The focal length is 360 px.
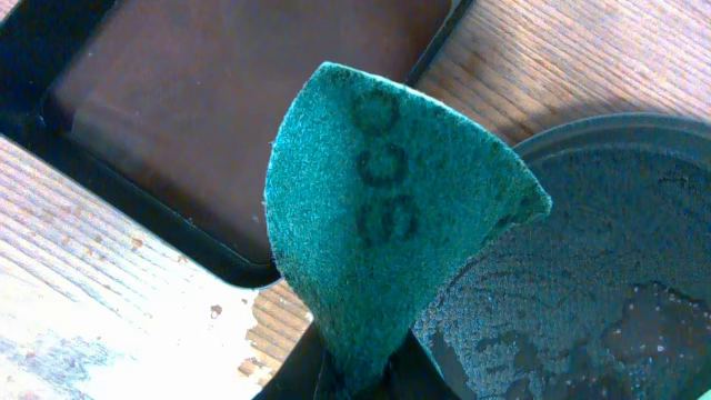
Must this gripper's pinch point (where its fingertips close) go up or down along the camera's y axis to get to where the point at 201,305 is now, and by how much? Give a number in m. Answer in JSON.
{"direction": "down", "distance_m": 0.030}

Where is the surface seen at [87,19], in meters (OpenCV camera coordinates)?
(-0.159, -0.106, 0.209)

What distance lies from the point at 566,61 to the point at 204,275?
0.921ft

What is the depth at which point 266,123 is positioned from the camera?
226 millimetres

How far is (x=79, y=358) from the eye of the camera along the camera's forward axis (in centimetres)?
21.2

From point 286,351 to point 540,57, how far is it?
260 mm

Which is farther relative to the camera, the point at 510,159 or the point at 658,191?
the point at 658,191

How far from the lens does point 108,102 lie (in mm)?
217

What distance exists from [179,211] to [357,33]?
6.25 inches

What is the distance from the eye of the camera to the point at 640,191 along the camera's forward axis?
0.248m

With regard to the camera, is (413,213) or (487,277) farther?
(487,277)

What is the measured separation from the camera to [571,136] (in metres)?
0.237

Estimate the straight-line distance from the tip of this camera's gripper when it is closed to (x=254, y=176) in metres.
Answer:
0.152

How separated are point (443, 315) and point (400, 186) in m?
0.187

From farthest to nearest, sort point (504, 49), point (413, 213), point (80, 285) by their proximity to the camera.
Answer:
1. point (504, 49)
2. point (80, 285)
3. point (413, 213)

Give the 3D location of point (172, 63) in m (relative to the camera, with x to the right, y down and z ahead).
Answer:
(-0.115, -0.085, 0.221)

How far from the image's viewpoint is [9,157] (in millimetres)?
213

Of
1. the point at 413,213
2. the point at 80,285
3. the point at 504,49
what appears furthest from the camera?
the point at 504,49

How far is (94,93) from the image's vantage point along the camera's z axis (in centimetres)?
21.6

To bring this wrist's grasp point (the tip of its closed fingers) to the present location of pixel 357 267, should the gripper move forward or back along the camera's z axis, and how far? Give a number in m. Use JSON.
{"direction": "back", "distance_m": 0.027}

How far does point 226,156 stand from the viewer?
223mm

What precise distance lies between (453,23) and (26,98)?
0.261m

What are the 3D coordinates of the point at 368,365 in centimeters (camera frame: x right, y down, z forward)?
(0.2, 3.2, 6.9)

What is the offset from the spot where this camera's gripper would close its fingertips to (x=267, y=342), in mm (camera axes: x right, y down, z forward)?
(-56, 54, 127)

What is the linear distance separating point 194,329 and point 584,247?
25.9 cm

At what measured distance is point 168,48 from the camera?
22.2 cm

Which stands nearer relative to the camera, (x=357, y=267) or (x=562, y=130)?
(x=357, y=267)
